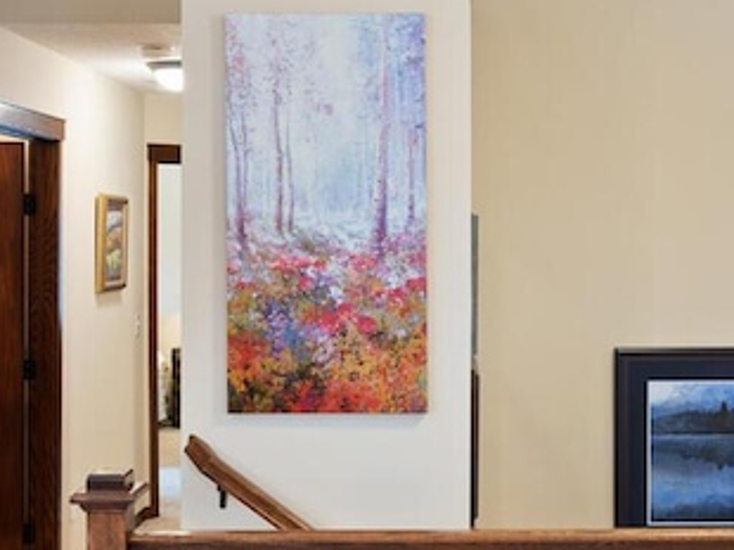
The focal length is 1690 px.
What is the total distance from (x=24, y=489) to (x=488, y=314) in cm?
221

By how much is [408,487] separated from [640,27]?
6.81ft

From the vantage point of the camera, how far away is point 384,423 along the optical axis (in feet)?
15.9

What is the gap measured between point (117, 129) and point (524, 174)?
2976 mm

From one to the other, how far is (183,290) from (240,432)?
0.43 m

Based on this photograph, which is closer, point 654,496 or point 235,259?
point 235,259

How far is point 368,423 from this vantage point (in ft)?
15.9

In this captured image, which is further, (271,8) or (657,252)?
(657,252)

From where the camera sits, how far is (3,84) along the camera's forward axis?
20.5ft

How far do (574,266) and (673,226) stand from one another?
38cm

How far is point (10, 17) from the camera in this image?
6079mm

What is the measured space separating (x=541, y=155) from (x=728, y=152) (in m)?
0.67

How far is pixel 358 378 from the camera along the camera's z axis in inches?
190

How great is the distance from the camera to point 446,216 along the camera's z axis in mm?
4797

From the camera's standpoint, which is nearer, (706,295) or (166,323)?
(706,295)

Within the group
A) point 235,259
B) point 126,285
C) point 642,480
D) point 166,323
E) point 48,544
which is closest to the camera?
point 235,259

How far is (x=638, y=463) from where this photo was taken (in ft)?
19.6

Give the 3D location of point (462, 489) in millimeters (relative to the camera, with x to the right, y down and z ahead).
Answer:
(273, 612, 4816)

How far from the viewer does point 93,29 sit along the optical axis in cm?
614

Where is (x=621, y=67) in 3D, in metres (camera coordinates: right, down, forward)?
(0.90, -0.73, 6.01)

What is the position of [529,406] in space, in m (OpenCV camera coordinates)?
(0.58, 0.47, 6.03)

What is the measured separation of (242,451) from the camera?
4860 millimetres

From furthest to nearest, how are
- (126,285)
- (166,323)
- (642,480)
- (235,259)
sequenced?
(166,323) > (126,285) > (642,480) > (235,259)
